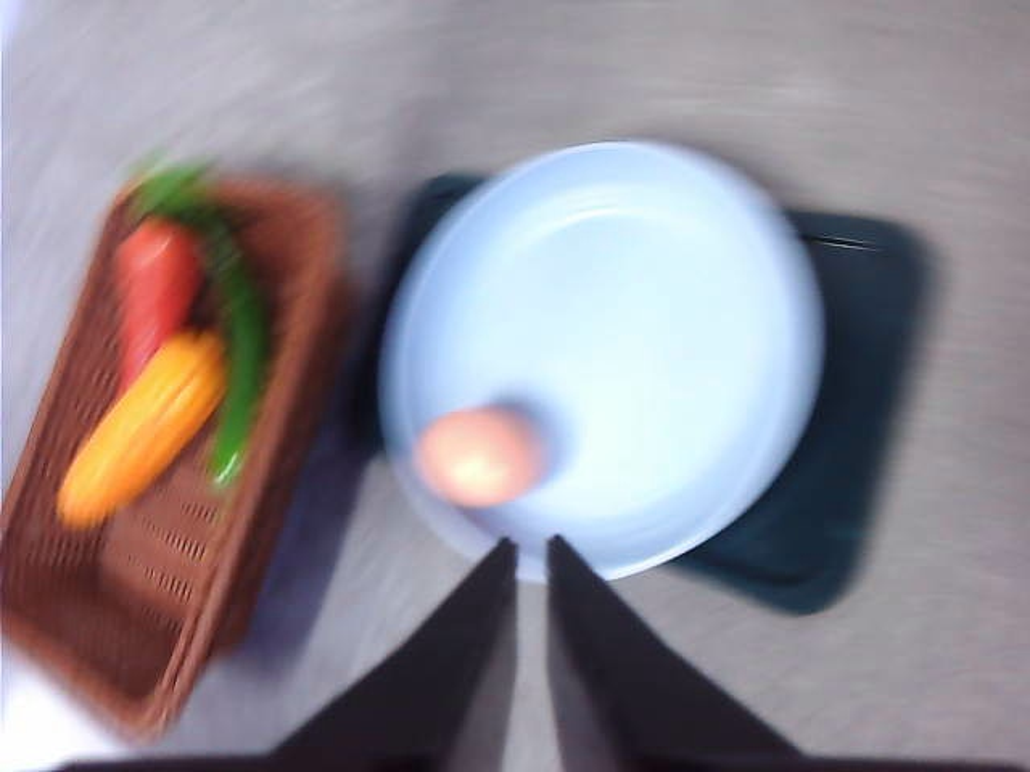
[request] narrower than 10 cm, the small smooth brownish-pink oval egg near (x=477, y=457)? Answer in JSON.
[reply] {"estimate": true}
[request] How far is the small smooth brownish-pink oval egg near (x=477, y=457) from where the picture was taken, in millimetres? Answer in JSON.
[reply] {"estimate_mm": 314}
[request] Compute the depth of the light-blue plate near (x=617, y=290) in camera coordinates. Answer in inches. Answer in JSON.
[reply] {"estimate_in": 13.5}
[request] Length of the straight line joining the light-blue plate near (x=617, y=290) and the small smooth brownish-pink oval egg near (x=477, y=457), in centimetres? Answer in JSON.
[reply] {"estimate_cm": 10.3}
